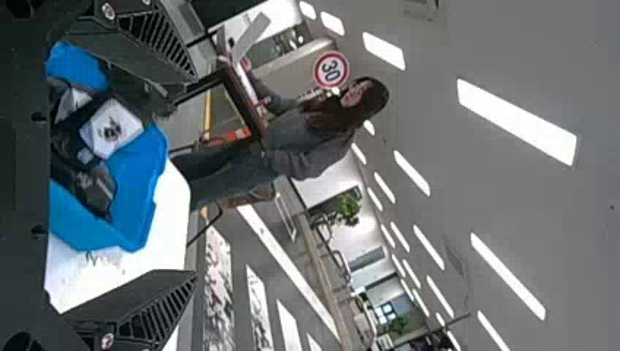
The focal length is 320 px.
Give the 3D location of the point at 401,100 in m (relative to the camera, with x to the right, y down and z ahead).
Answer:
(1.269, -1.081, 4.622)

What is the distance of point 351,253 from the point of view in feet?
28.116

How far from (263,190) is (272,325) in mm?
1669

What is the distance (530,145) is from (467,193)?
1500 millimetres

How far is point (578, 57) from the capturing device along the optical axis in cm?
184.3

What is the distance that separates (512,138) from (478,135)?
0.474 m

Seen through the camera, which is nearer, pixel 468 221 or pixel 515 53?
pixel 515 53

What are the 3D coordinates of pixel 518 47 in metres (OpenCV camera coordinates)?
(1.439, -0.895, 2.218)

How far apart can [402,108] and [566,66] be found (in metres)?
2.799

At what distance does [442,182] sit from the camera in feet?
14.948

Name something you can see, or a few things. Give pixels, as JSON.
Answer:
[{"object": "white label", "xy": [113, 127]}]

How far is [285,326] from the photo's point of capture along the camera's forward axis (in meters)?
3.463

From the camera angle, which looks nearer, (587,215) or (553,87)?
(553,87)

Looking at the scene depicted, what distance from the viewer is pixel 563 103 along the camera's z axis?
207.9cm

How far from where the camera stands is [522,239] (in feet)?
10.816

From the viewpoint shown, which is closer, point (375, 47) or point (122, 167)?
point (122, 167)

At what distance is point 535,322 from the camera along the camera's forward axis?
377.7 centimetres

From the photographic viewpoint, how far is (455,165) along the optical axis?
13.079 ft
